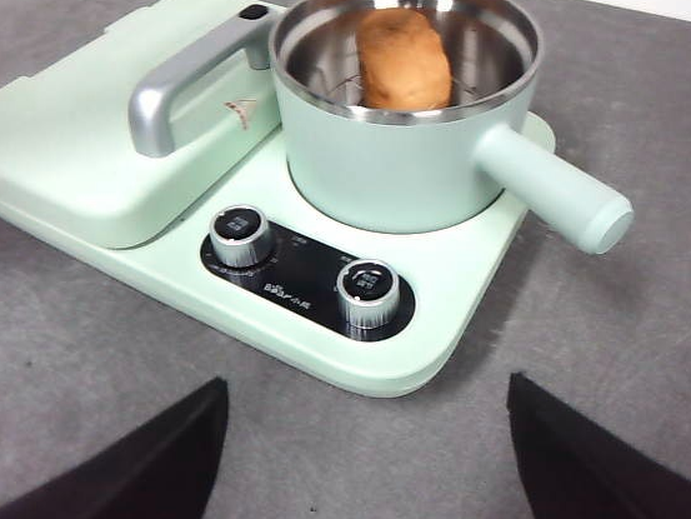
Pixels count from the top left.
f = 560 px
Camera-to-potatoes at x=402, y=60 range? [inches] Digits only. 12.6
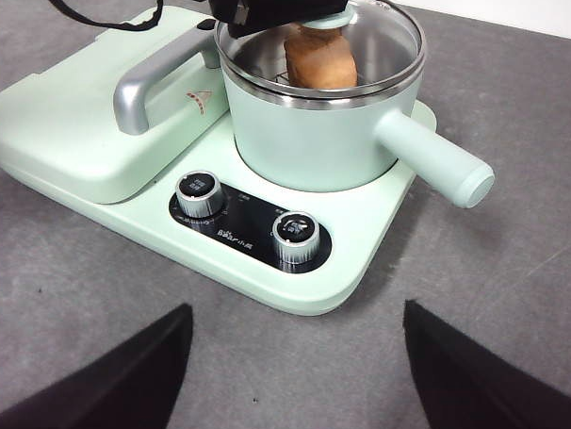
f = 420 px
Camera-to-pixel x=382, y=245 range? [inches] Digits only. 14.6
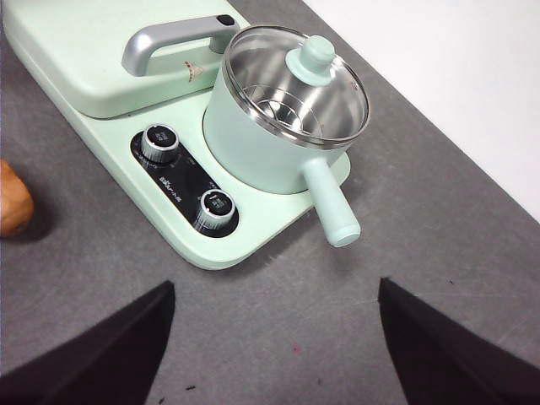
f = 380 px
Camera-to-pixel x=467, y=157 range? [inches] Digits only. 27.8
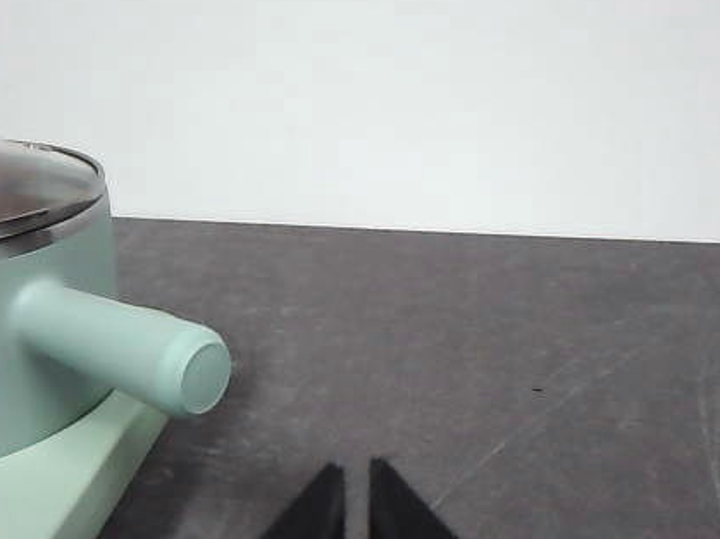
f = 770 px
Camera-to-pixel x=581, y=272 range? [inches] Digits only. 25.2
